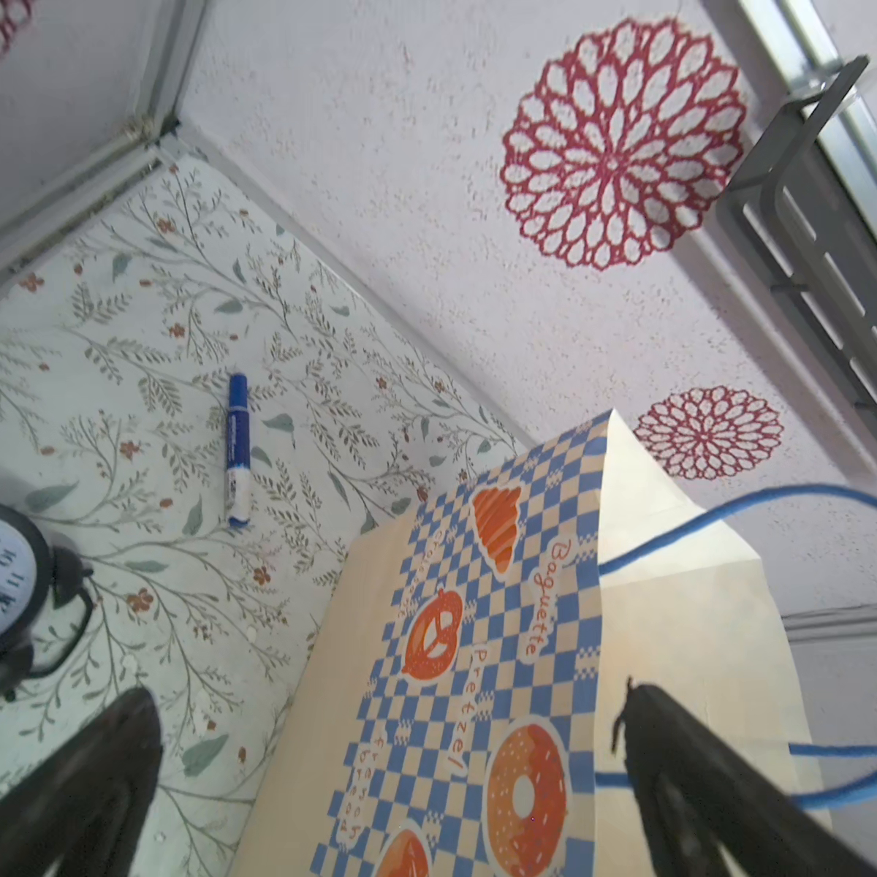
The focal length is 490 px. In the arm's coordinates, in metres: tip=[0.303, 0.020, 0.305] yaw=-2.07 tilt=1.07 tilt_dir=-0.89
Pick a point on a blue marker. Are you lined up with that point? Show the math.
Blue marker: pixel (237, 422)
Going straight down, the gripper lands at: (116, 711)
Gap right in the picture ~ 0.042 m
Gap up in the picture ~ 0.204 m
Picture right, in the arm's axes = (cos(yaw), sin(yaw)) = (cos(-2.07), sin(-2.07)) = (-0.479, -0.878)
Picture up, in the arm's axes = (-sin(yaw), cos(yaw)) = (0.878, -0.479)
Move = gap right * picture right + gap up * picture up = 0.042 * (-0.479, -0.878) + 0.204 * (0.878, -0.479) = (0.159, -0.135) m
Target = tip + move = (0.303, 0.020) + (0.159, -0.135) = (0.462, -0.115) m
Length of the move = sqrt(0.159**2 + (-0.135)**2) = 0.209 m
Lined up (within 0.02 m)? 0.209 >= 0.02, so no
